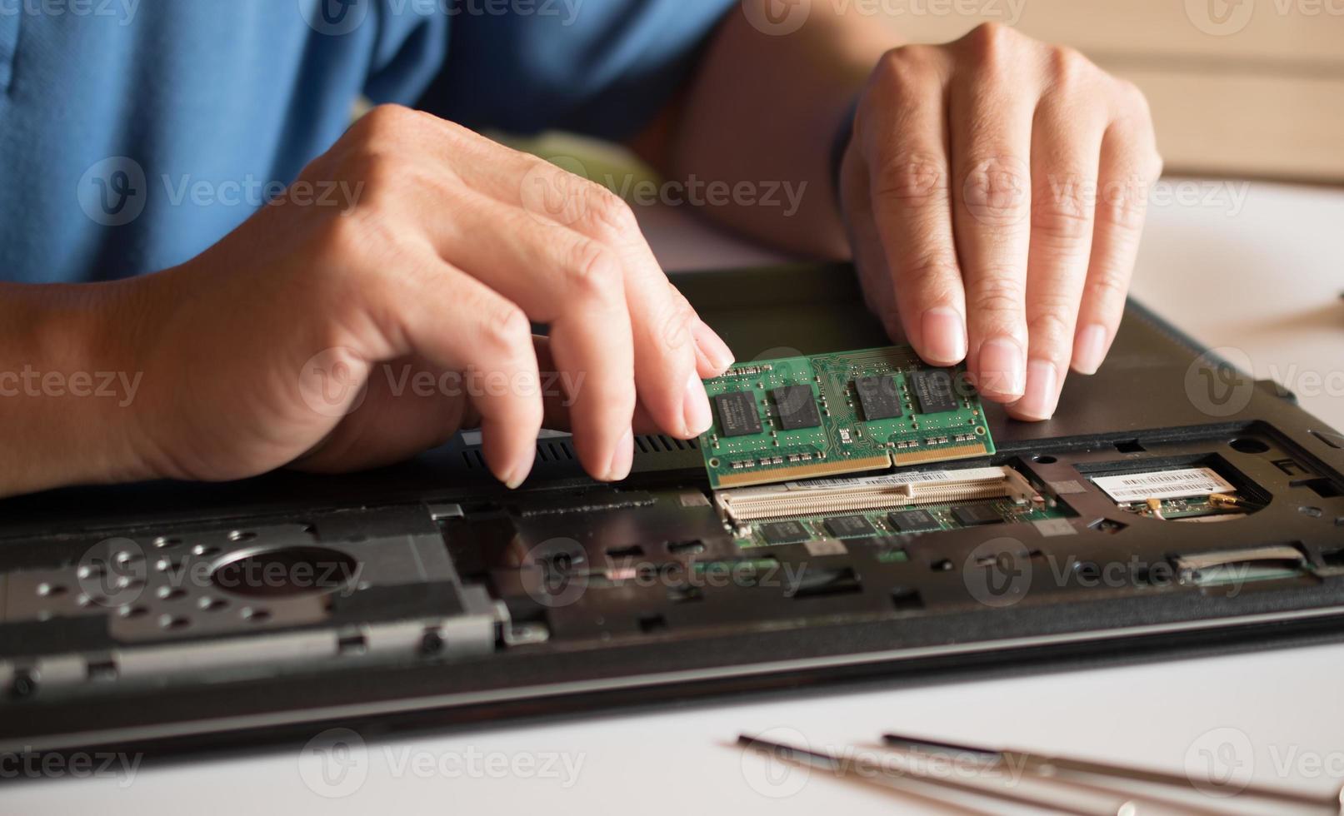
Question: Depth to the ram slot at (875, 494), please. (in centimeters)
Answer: 41.3

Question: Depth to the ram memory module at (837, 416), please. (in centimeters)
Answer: 42.9

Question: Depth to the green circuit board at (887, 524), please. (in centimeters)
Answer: 39.7

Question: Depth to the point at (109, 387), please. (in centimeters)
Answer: 40.6

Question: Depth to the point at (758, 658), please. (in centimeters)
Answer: 35.8

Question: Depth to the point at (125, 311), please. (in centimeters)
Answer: 41.3

